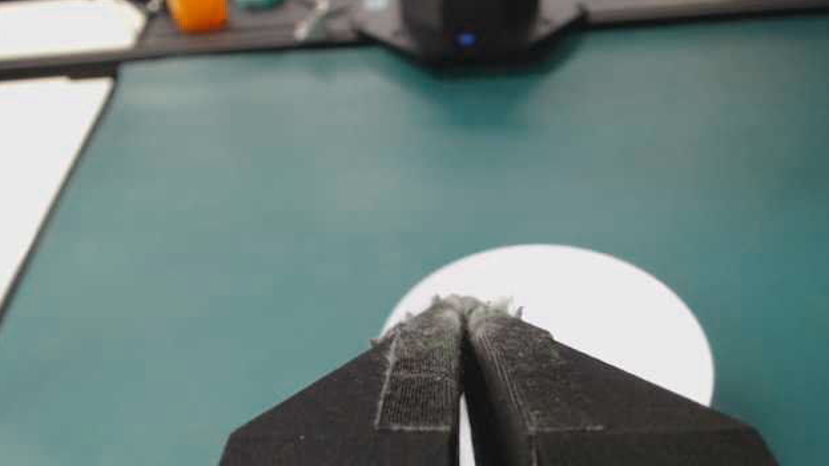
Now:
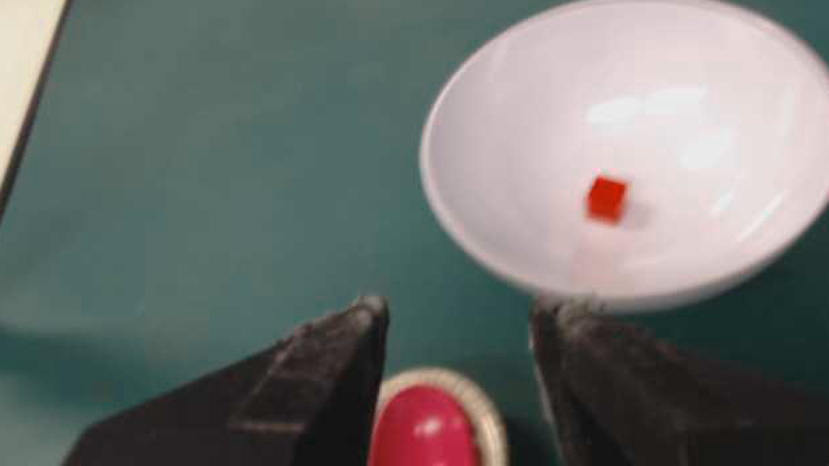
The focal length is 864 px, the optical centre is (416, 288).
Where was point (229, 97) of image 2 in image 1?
[191, 265]
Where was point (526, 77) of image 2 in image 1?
[450, 290]
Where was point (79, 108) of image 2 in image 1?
[51, 256]
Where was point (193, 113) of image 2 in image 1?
[157, 275]
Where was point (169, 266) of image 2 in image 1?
[118, 411]
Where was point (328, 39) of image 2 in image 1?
[284, 226]
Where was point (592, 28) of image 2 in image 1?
[507, 259]
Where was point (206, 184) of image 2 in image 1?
[161, 340]
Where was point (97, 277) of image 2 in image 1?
[50, 413]
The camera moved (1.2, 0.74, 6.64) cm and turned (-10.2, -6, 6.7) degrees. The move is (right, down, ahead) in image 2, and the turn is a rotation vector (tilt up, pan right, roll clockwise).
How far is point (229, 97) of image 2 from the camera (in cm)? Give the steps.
Same point in image 1: (191, 265)
Lens distortion: small
With the camera's turn undone = (191, 265) rotated by (10.2, 6, -6.7) degrees = (272, 132)
Shift in x = 272 − 229 = 43 px
Pixels from centre = 272 − 416 = -144 px
Depth = (focal length × move right − pixels from centre × move ahead) ÷ shift = (864 × 1.2 − (-144) × 6.64) ÷ 43 = (1036.8 − (-956.16)) ÷ 43 = 1992.96 ÷ 43 = 46.3 cm
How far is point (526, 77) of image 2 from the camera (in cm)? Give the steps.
Same point in image 1: (450, 290)
Lens distortion: small
With the camera's turn undone = (450, 290) rotated by (10.2, 6, -6.7) degrees = (533, 125)
Shift in y = 125 − 77 = 48 px
Pixels from centre = 125 − 288 = -163 px
Depth = (focal length × move down − pixels from centre × move ahead) ÷ shift = (864 × 0.74 − (-163) × 6.64) ÷ 48 = (639.36 − (-1082.32)) ÷ 48 = 1721.68 ÷ 48 = 35.9 cm
